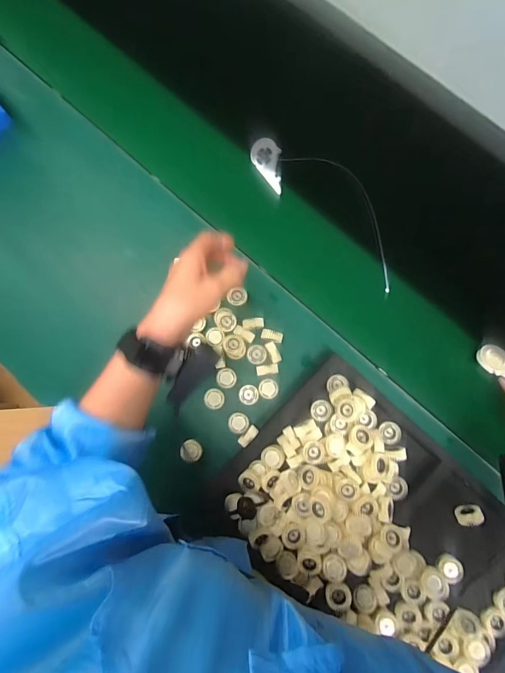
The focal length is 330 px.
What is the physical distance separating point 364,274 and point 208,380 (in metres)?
0.293

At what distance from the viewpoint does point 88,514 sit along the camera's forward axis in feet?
0.661

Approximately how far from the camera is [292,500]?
43.1 cm

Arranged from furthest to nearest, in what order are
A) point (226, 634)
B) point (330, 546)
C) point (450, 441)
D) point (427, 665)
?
point (450, 441), point (330, 546), point (427, 665), point (226, 634)

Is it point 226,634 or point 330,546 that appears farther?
point 330,546

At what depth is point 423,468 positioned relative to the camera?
0.456 meters

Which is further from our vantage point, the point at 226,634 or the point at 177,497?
the point at 177,497

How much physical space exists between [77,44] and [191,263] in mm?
702

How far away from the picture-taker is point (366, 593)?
421 mm

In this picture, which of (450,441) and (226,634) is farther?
(450,441)

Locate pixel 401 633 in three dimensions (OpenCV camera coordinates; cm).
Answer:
(18.7, 37.2, 41.3)

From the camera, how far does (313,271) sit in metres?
0.536

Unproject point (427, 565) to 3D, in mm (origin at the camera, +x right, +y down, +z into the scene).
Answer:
(228, 297, 428)

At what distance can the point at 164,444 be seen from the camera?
0.487 meters

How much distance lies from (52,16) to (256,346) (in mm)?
744

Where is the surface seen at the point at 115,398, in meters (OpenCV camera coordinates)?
(-0.120, 0.055, 0.289)

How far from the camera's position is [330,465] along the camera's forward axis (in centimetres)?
44.2

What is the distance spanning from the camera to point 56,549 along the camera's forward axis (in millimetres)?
190

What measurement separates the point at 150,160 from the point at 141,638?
900 mm

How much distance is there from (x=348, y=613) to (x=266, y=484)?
0.181 metres

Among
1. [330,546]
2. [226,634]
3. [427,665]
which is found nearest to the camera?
[226,634]

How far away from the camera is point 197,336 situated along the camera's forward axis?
47.7 cm

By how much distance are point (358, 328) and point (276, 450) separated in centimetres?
23.1
